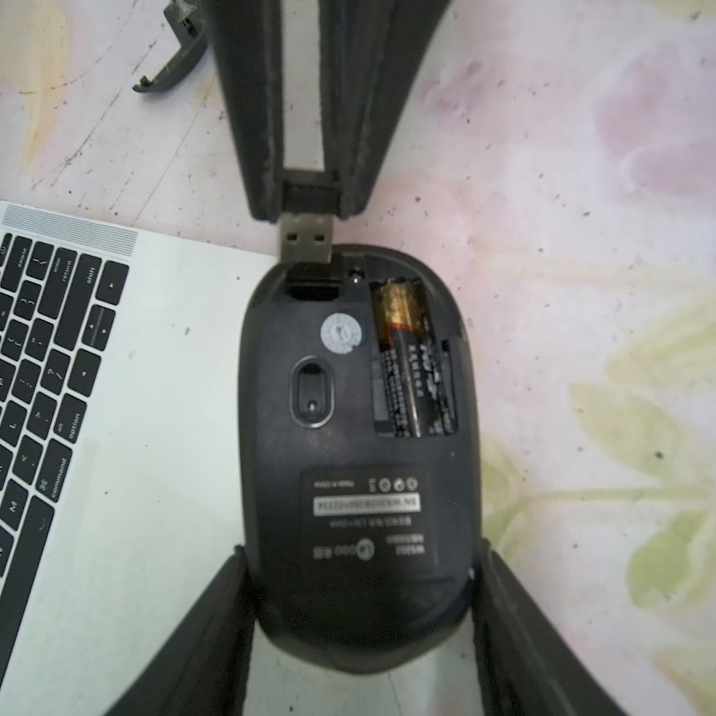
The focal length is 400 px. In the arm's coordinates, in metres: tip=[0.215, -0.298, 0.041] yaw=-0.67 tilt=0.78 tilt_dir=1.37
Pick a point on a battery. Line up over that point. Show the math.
Battery: pixel (407, 360)
Spot straight below the gripper: (361, 575)
Offset right in the picture ≈ 0.015 m
Offset up in the picture ≈ 0.046 m
Picture right, in the arm's axes = (cos(yaw), sin(yaw)) = (cos(-0.67), sin(-0.67)) = (0.784, -0.621)
Picture up, in the arm's axes = (-sin(yaw), cos(yaw)) = (0.621, 0.784)
Move = offset right × picture right + offset up × picture up = 0.015 × (0.784, -0.621) + 0.046 × (0.621, 0.784) = (0.040, 0.027) m
New position = tip + move = (0.215, -0.298) + (0.040, 0.027) = (0.255, -0.271) m
Length of the move = √(0.040² + 0.027²) = 0.048 m
Lined up before moving (within 0.02 m)? 0.048 ≥ 0.02, so no
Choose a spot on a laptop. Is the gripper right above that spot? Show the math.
Laptop: pixel (168, 403)
Spot straight below the gripper: (361, 575)
Offset right in the picture ≈ -0.086 m
Offset up in the picture ≈ 0.043 m
Picture right, in the arm's axes = (cos(yaw), sin(yaw)) = (cos(-0.67), sin(-0.67)) = (0.784, -0.621)
Picture up, in the arm's axes = (-sin(yaw), cos(yaw)) = (0.621, 0.784)
Move = offset right × picture right + offset up × picture up = -0.086 × (0.784, -0.621) + 0.043 × (0.621, 0.784) = (-0.041, 0.087) m
New position = tip + move = (0.215, -0.298) + (-0.041, 0.087) = (0.174, -0.211) m
Length of the move = √((-0.041)² + 0.087²) = 0.096 m
Lined up (within 0.02 m)? 0.096 ≥ 0.02, so no
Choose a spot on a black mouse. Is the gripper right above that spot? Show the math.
Black mouse: pixel (354, 496)
Spot straight below the gripper: (361, 575)
Offset right in the picture ≈ 0.005 m
Offset up in the picture ≈ 0.018 m
Picture right, in the arm's axes = (cos(yaw), sin(yaw)) = (cos(-0.67), sin(-0.67)) = (0.784, -0.621)
Picture up, in the arm's axes = (-sin(yaw), cos(yaw)) = (0.621, 0.784)
Move = offset right × picture right + offset up × picture up = 0.005 × (0.784, -0.621) + 0.018 × (0.621, 0.784) = (0.015, 0.011) m
New position = tip + move = (0.215, -0.298) + (0.015, 0.011) = (0.230, -0.287) m
Length of the move = √(0.015² + 0.011²) = 0.019 m
Lined up (within 0.02 m)? 0.019 < 0.02, so yes
